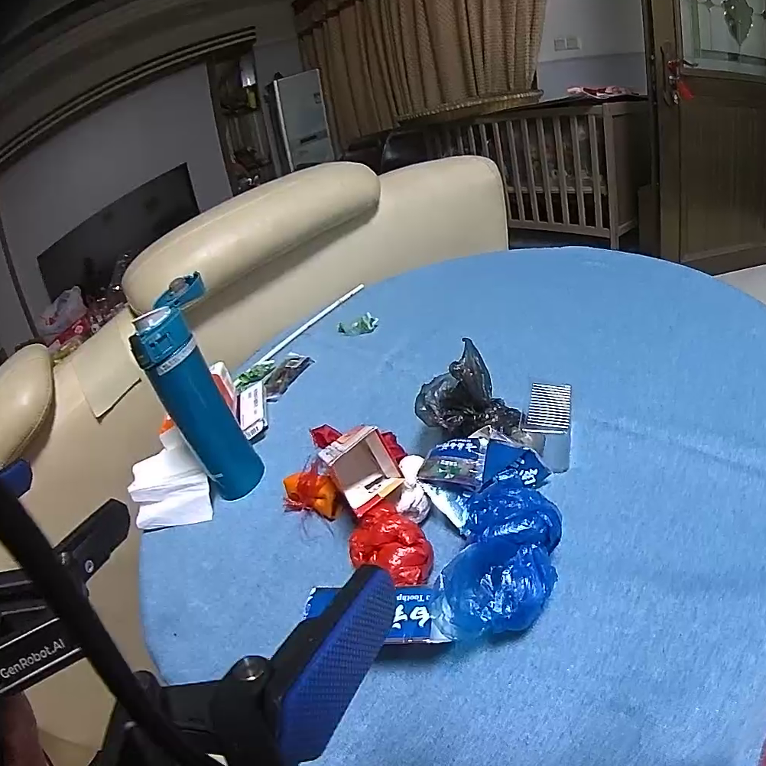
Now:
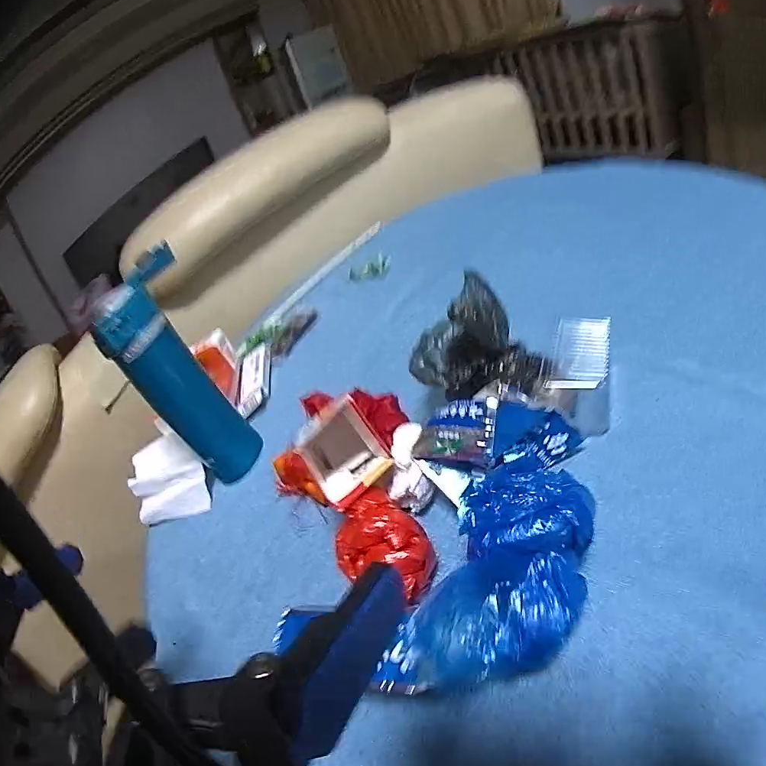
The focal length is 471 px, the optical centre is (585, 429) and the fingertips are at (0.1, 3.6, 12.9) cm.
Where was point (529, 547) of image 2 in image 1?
[517, 539]
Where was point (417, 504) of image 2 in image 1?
[417, 517]
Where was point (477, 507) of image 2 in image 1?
[478, 511]
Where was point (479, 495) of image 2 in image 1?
[479, 503]
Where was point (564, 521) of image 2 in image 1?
[542, 523]
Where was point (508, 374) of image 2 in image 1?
[493, 422]
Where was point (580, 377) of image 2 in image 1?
[548, 427]
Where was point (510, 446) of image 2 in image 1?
[499, 471]
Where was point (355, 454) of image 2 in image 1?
[369, 474]
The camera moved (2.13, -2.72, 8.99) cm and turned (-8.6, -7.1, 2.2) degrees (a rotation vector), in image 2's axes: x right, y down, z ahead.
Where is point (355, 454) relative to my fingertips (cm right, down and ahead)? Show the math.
In image 1: (369, 474)
Lens distortion: significant, but it mostly cancels in the depth
Corrected for the turn = (369, 474) rotated by (8.6, 7.1, -2.2) degrees = (437, 409)
Shift in x = 437 − 355 = 82 px
Pixels from centre = 437 − 585 = -148 px
Depth = (focal length × move right − pixels from centre × move ahead) ÷ shift = (471 × 2.13 − (-148) × 8.99) ÷ 82 = (1003.23 − (-1330.52)) ÷ 82 = 2333.75 ÷ 82 = 28.5 cm
Right of the camera ≈ -15.3 cm
Down from the camera ≈ 1.6 cm
From the fingertips = (right, down, depth) − fingertips = (-15.3, 1.6, 28.5) − (0.1, 3.6, 12.9) = (-15.4, -2.0, 15.6) cm
Would closing now pinch that exact spot? no
